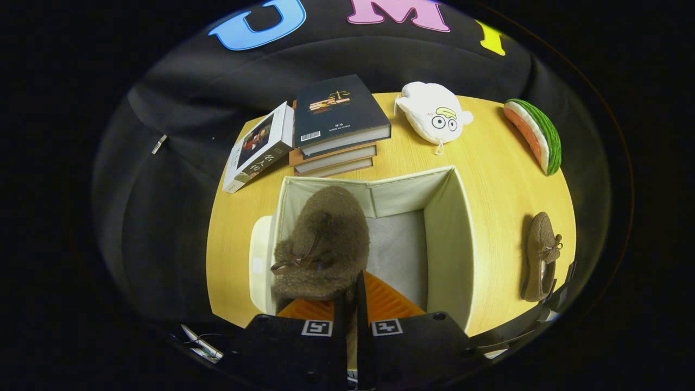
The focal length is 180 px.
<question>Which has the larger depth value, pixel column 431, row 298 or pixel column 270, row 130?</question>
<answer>pixel column 270, row 130</answer>
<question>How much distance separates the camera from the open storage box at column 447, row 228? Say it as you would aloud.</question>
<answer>nineteen centimetres</answer>
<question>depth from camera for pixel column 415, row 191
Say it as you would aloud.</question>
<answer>twenty-one centimetres</answer>
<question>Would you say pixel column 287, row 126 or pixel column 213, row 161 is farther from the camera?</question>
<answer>pixel column 213, row 161</answer>
